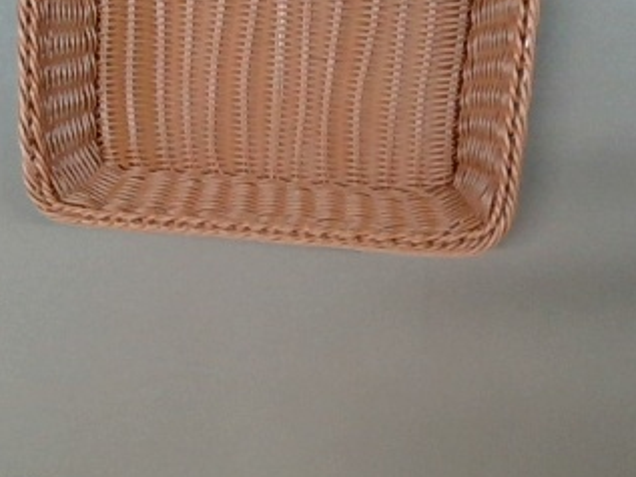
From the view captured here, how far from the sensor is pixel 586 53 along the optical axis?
0.57m

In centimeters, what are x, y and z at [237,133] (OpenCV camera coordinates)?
(-6.1, -8.0, 59.0)

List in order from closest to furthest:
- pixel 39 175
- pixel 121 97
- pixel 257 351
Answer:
pixel 39 175 → pixel 121 97 → pixel 257 351

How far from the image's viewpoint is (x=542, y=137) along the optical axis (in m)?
0.58

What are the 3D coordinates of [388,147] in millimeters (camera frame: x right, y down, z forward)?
(53, -69, 587)

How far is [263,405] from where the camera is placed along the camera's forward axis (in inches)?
25.01

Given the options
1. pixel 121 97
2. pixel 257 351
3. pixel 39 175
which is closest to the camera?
pixel 39 175

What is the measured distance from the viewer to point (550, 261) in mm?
601

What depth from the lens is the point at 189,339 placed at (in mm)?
627

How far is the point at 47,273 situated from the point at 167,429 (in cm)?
16.1

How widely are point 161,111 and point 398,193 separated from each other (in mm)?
190

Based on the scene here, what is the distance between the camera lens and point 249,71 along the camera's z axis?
58.0 centimetres

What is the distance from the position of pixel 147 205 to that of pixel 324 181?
13.3 centimetres

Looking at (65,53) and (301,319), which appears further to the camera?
(301,319)

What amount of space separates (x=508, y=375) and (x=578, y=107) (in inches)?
8.52

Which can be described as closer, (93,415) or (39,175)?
(39,175)

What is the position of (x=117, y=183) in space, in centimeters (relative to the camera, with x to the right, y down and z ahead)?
(-15.1, -4.1, 58.5)

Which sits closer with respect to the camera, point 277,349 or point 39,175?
point 39,175

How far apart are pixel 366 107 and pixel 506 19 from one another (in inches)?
4.70

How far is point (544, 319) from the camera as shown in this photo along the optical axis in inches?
24.04

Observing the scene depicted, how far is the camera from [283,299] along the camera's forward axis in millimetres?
617

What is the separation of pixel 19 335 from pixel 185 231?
0.19 m

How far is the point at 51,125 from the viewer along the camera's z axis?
0.55 meters
